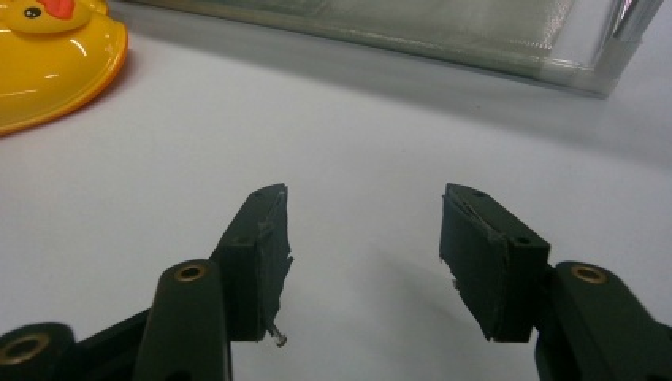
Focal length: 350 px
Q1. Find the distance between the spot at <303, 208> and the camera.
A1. 6.1 in

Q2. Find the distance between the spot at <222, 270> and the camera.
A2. 2.7 in

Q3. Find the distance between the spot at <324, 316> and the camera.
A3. 4.9 in

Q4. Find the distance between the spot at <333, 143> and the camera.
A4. 7.0 in

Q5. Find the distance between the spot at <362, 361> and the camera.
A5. 4.5 in

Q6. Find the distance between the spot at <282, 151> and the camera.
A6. 7.0 in

